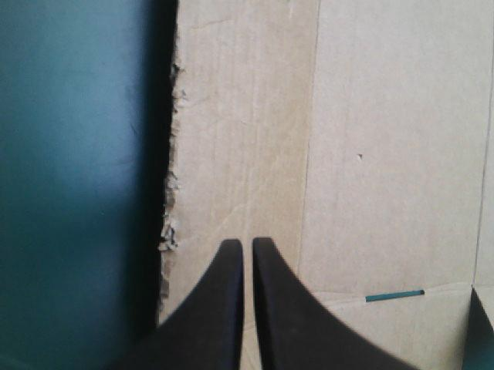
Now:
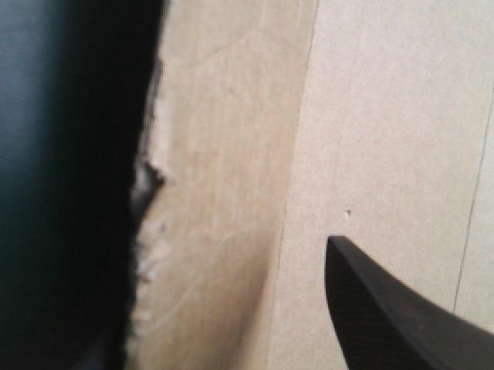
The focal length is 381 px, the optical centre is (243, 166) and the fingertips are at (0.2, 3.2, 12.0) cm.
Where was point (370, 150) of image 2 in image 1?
[374, 110]
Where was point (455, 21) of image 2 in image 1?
[441, 14]
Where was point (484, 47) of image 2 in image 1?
[473, 34]
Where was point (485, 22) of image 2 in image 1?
[473, 14]
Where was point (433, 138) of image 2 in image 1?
[433, 106]
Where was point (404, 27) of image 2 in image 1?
[392, 20]
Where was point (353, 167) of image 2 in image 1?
[361, 121]
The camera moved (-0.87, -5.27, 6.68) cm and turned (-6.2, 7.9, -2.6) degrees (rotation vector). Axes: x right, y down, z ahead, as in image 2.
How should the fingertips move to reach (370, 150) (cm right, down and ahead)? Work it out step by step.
Same point in image 1: (374, 110)
Lens distortion: small
With the camera's turn undone = (374, 110) rotated by (6.2, -7.9, 2.6) degrees = (323, 75)
Disparity in y = 75 − 150 = -75 px
Pixels from centre = 75 − 166 = -91 px
Depth = (focal length × move down − pixels from centre × move ahead) ÷ disparity = (381 × (-5.27) − (-91) × 6.68) ÷ (-75) = (-2007.87 − (-607.88)) ÷ (-75) = -1399.99 ÷ (-75) = 18.7 cm
Right of the camera = (x − centre x) × depth ÷ focal length = (370 − 243) × 18.7 ÷ 381 = 6.2 cm
Down from the camera = (y − centre y) × depth ÷ focal length = (150 − 166) × 18.7 ÷ 381 = -0.8 cm
Offset = (right, down, depth) − fingertips = (6.2, -0.8, 18.7) − (0.2, 3.2, 12.0) = (6.0, -4.0, 6.7) cm
Between the fingers? no
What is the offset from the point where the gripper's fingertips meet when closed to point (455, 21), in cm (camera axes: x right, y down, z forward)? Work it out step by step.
Same point in image 1: (441, 14)
Lens distortion: small
With the camera's turn undone = (441, 14) rotated by (6.2, -7.9, 2.6) degrees = (393, -17)
Disparity in x = 393 − 455 = -62 px
Pixels from centre = 393 − 243 = 150 px
Depth = (focal length × move right − pixels from centre × move ahead) ÷ disparity = (381 × (-0.87) − 150 × 6.68) ÷ (-62) = (-331.47 − 1002) ÷ (-62) = -1333.47 ÷ (-62) = 21.5 cm
Right of the camera ≈ 11.8 cm
Down from the camera ≈ -8.1 cm
Offset = (right, down, depth) − fingertips = (11.8, -8.1, 21.5) − (0.2, 3.2, 12.0) = (11.6, -11.3, 9.5) cm
Between the fingers? no
